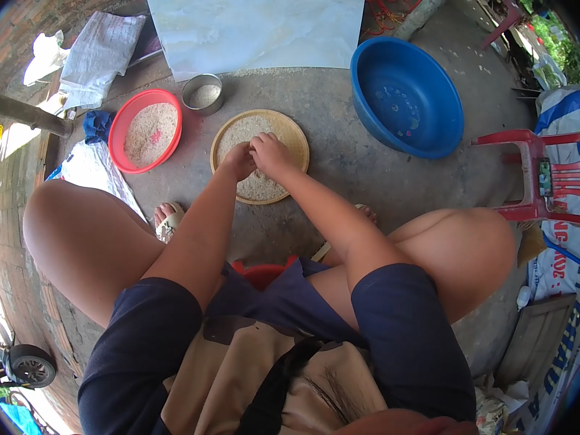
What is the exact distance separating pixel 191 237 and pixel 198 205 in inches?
2.61

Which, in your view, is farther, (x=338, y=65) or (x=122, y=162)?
(x=338, y=65)

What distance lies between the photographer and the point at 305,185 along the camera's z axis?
1.280ft

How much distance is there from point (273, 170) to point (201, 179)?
10.38 inches

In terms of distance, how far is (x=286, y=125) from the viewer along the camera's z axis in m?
0.60

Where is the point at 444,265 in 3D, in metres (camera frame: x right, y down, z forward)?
(0.188, 0.058, 0.220)

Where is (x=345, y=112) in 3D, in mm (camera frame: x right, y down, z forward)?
(171, -318, 615)

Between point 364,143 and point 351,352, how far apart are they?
0.58m

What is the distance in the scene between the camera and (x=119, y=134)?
1.717ft

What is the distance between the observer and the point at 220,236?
0.32m

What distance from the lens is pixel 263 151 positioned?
45.6 cm

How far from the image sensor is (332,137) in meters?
0.62

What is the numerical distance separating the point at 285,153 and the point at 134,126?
20.13 inches

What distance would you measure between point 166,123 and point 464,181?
105.8cm

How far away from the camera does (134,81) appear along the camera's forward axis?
54.6 cm

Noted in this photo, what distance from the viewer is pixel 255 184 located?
0.59 meters

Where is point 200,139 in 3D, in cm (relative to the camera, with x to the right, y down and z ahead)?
(-26.2, -23.0, 59.3)

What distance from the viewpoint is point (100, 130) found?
51.8cm

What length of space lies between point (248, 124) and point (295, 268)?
1.353ft
